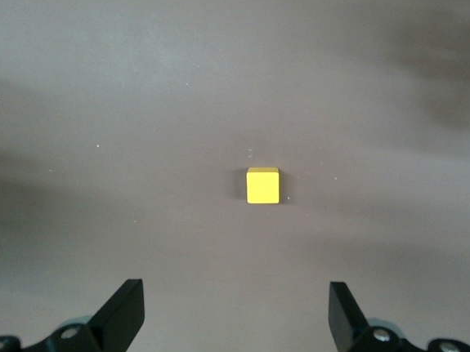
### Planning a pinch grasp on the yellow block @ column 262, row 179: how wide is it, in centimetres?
approx. 5.0 cm

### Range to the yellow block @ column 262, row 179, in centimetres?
approx. 49.5 cm

